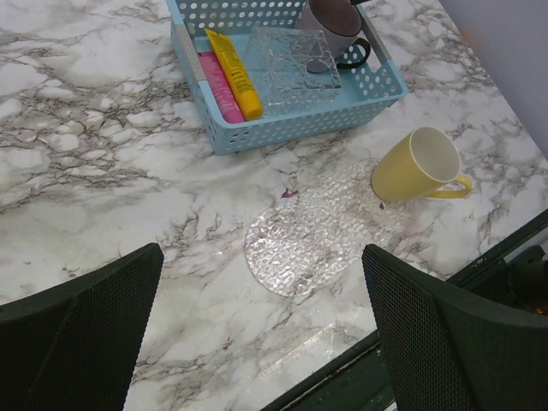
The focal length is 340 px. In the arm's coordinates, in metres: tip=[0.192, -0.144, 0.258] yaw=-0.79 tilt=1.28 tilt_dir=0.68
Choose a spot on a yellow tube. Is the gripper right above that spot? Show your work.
Yellow tube: at (241, 85)
Going straight down, the gripper lands at: (196, 309)
Offset right in the image ≈ 0.028 m
Offset up in the image ≈ 0.287 m
Image right, in the arm's axes = (cos(yaw), sin(yaw)) = (cos(-0.79), sin(-0.79)) = (0.704, -0.710)
Image up, in the arm's axes = (-sin(yaw), cos(yaw)) = (0.710, 0.704)
Move = offset right × image right + offset up × image up = 0.028 × (0.704, -0.710) + 0.287 × (0.710, 0.704) = (0.223, 0.182) m
New position = tip + move = (0.192, -0.144) + (0.223, 0.182) = (0.415, 0.038) m
Distance to move = √(0.223² + 0.182²) = 0.288 m
Lined up (within 0.02 m)? 0.288 ≥ 0.02, so no
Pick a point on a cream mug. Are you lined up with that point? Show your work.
Cream mug: at (400, 171)
Going straight down, the gripper lands at: (196, 309)
Offset right in the image ≈ 0.235 m
Offset up in the image ≈ 0.171 m
Image right, in the arm's axes = (cos(yaw), sin(yaw)) = (cos(-0.79), sin(-0.79)) = (0.704, -0.710)
Image up, in the arm's axes = (-sin(yaw), cos(yaw)) = (0.710, 0.704)
Move = offset right × image right + offset up × image up = 0.235 × (0.704, -0.710) + 0.171 × (0.710, 0.704) = (0.287, -0.046) m
New position = tip + move = (0.192, -0.144) + (0.287, -0.046) = (0.479, -0.190) m
Distance to move = √(0.287² + (-0.046)²) = 0.291 m
Lined up (within 0.02 m)? 0.291 ≥ 0.02, so no
